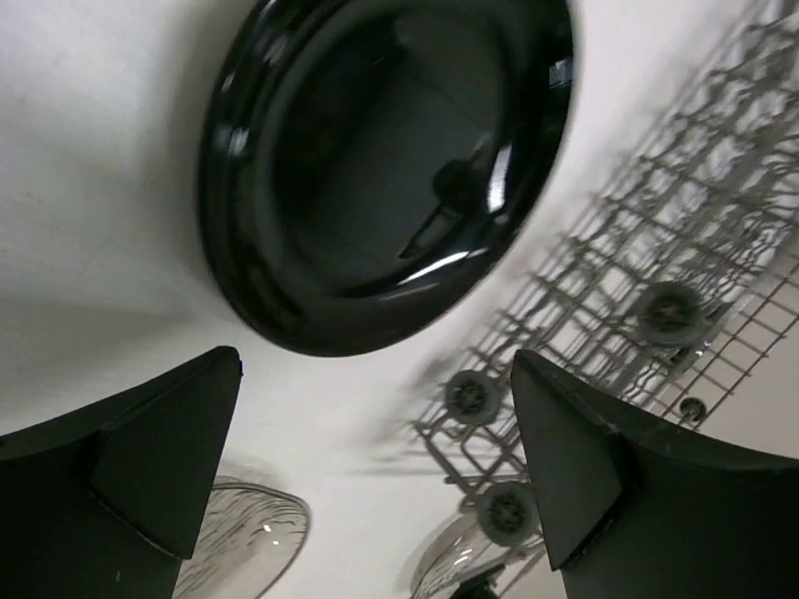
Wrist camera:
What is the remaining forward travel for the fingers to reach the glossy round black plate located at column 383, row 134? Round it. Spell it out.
Six centimetres.
